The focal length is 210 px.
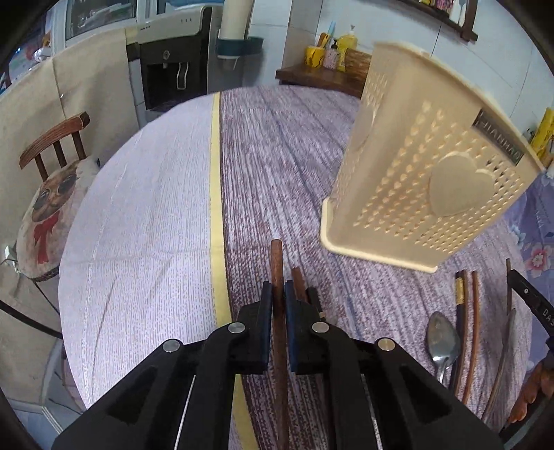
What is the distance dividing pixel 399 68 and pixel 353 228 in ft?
0.36

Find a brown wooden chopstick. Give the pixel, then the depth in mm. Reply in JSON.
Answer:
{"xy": [277, 263], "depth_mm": 137}

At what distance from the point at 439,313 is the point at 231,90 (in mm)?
500

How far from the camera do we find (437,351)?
11.5cm

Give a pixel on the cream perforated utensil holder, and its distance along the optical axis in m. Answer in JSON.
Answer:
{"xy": [426, 194], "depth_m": 0.104}

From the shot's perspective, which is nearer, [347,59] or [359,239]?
[359,239]

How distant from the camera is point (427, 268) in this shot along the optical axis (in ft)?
0.55

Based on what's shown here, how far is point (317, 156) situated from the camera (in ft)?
0.82

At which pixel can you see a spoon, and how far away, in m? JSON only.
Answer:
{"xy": [443, 338], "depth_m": 0.123}

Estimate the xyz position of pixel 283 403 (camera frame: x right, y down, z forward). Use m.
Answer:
(0.003, 0.093, 0.088)

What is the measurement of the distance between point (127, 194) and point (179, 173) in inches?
2.38

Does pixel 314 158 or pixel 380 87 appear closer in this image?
pixel 380 87

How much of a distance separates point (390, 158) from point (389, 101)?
31 millimetres

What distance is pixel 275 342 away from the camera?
10.8cm

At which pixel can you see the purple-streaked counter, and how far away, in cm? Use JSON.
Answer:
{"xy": [277, 166], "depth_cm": 22.7}

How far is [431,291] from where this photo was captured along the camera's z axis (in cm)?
15.8

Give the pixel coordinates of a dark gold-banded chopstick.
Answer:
(459, 301)

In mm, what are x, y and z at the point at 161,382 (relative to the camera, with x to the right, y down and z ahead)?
(-34, 44, 43)

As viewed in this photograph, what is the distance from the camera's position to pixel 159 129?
9.93 inches

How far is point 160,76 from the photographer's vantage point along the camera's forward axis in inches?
21.18

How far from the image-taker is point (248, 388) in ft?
0.34

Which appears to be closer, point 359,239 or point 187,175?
point 359,239
